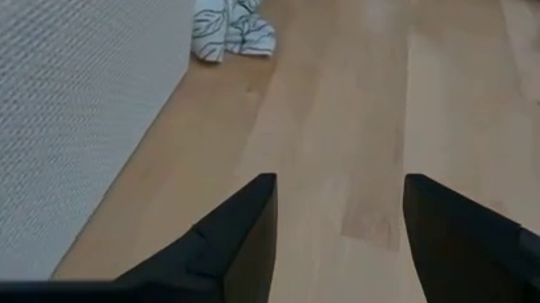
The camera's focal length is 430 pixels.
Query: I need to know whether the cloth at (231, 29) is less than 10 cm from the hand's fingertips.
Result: no
